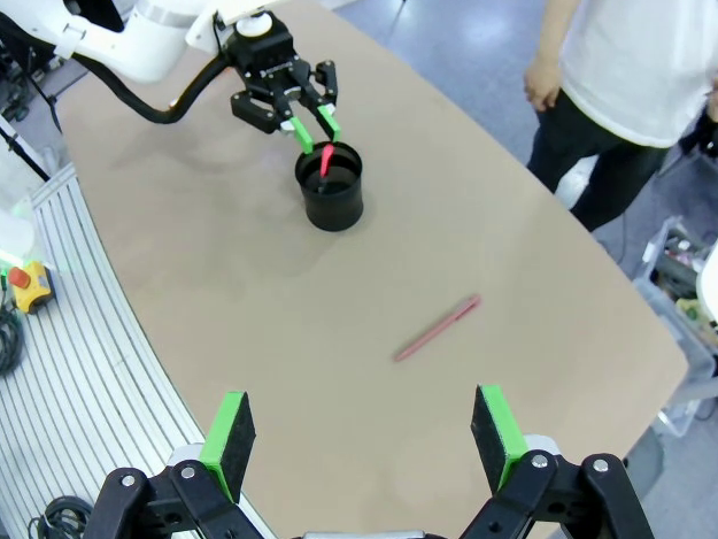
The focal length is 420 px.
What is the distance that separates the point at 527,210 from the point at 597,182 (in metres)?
0.598

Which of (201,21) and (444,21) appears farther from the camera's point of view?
(444,21)

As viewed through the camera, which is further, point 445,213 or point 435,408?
point 445,213

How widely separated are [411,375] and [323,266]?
18.6 cm

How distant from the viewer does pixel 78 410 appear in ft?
2.028

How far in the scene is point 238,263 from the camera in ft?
1.860

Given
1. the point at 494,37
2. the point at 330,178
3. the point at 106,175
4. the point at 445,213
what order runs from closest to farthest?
the point at 330,178 → the point at 445,213 → the point at 106,175 → the point at 494,37

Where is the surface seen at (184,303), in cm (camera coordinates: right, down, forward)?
(-24.3, 4.7, 54.8)

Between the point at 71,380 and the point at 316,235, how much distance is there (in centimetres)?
54.9

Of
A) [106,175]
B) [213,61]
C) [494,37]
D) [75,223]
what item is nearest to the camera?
[213,61]

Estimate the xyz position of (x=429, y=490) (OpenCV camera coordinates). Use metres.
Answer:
(0.086, 0.267, 0.455)

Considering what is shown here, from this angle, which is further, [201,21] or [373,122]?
[373,122]

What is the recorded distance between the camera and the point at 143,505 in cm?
8.1

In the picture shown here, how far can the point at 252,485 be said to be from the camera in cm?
46.2

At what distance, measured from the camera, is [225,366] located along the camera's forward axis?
51.7 centimetres

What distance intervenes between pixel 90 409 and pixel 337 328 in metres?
0.501

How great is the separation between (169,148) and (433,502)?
0.671m

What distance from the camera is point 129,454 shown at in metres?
0.593

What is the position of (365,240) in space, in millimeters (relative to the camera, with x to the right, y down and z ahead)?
(9, -39, 573)

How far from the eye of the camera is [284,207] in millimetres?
596

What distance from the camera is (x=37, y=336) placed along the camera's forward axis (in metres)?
0.669

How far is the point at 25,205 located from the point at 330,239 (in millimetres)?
790

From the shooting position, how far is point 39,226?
758 mm
